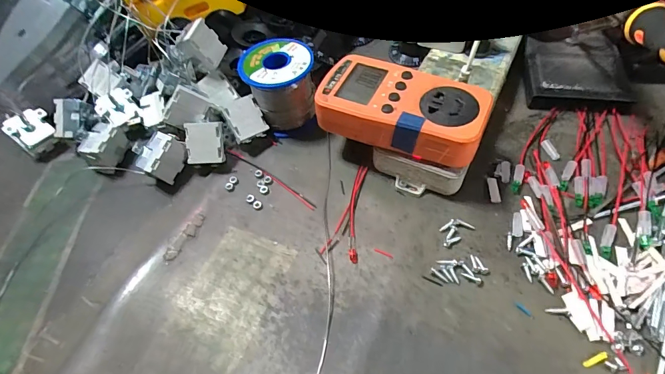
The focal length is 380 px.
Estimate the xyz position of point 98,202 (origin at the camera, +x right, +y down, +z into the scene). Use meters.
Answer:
(-0.200, 0.013, 0.323)

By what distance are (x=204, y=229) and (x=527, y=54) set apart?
355 millimetres

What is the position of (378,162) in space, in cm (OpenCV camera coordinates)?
(3.9, -2.1, 31.6)

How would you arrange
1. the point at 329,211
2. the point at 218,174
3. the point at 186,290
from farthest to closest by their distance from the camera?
the point at 218,174
the point at 329,211
the point at 186,290

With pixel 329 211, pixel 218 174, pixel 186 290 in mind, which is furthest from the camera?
pixel 218 174

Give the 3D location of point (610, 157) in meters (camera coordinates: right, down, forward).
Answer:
(0.233, -0.025, 0.316)

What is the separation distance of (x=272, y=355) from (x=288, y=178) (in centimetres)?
14.5

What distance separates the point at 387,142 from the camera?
0.943 feet

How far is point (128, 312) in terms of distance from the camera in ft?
0.87

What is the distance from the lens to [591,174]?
308mm

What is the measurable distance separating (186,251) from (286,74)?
0.545ft

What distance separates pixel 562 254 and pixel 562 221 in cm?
2.8

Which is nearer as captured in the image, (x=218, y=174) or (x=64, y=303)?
(x=64, y=303)

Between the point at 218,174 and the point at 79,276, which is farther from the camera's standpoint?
the point at 218,174

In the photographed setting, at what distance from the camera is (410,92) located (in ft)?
0.94

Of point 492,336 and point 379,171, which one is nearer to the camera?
point 492,336

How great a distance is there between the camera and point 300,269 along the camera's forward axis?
0.28m

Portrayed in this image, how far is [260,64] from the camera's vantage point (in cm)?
32.8

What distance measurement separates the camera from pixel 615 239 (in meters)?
0.28

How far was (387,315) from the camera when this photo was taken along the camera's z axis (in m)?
0.26

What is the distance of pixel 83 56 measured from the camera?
0.38 m

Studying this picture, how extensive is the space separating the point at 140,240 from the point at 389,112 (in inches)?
8.51

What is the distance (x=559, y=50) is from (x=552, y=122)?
89mm
